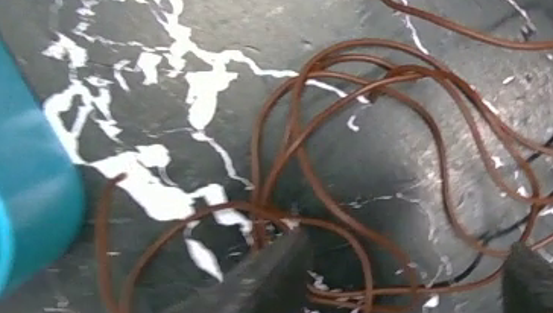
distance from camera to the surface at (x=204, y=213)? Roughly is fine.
20 cm
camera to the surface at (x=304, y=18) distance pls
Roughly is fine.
19 cm
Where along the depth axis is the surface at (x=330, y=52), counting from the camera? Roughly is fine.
19 cm
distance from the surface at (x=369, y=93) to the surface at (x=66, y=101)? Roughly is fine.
9 cm
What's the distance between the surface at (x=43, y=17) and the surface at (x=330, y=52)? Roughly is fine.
8 cm
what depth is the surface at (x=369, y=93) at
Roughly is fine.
19 cm
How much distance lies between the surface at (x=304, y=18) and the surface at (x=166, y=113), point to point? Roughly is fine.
5 cm
